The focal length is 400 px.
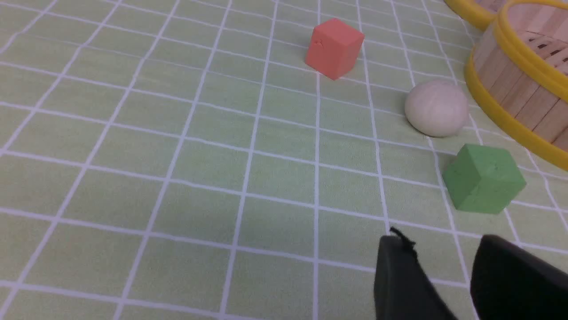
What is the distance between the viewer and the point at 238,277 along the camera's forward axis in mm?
214

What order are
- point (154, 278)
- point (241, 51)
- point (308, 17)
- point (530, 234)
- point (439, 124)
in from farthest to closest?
point (308, 17), point (241, 51), point (439, 124), point (530, 234), point (154, 278)

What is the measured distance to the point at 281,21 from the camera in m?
0.417

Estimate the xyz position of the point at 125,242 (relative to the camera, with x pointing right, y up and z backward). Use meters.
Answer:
(-0.085, -0.041, -0.213)

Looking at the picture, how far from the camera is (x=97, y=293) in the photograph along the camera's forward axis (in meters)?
0.193

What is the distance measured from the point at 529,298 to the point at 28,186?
23.9 centimetres

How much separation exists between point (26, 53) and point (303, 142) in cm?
21.5

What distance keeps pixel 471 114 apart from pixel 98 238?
1.075 feet

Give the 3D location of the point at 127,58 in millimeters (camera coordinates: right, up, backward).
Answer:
(-126, 84, -318)

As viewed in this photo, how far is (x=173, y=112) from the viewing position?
0.946ft

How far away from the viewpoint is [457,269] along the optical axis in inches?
9.84

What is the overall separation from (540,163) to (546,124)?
3.3 centimetres

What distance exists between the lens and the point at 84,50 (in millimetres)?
314

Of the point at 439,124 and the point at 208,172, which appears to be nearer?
the point at 208,172

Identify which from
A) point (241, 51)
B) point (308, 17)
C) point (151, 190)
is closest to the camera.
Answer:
point (151, 190)

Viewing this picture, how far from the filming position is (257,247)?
228 millimetres

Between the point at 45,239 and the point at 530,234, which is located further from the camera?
the point at 530,234

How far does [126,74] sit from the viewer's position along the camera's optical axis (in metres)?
0.306

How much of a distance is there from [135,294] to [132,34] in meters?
0.235

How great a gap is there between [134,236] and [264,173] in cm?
9.1

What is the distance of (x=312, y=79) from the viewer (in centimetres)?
35.7

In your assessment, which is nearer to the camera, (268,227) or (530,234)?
(268,227)

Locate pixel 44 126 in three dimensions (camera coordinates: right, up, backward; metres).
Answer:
(-0.153, 0.024, -0.254)
